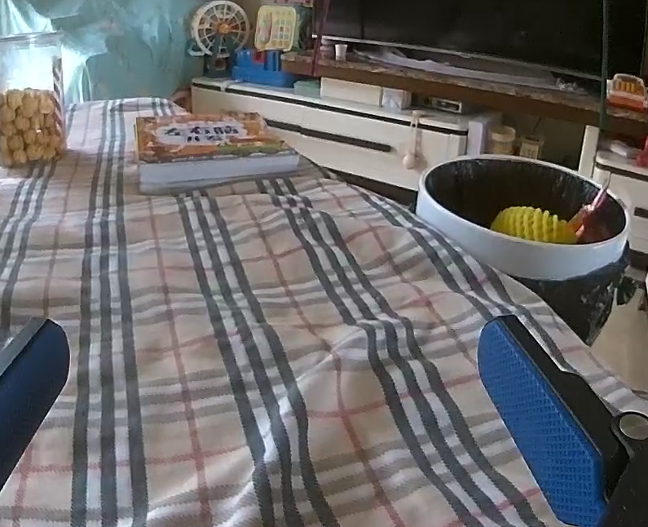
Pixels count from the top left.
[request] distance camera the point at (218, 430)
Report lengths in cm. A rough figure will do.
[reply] Roughly 22 centimetres
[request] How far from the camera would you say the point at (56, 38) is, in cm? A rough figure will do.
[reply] Roughly 46 centimetres
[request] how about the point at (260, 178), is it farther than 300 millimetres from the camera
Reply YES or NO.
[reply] YES
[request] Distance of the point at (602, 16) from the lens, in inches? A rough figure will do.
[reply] Roughly 47 inches
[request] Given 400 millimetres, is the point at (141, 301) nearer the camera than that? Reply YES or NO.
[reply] YES
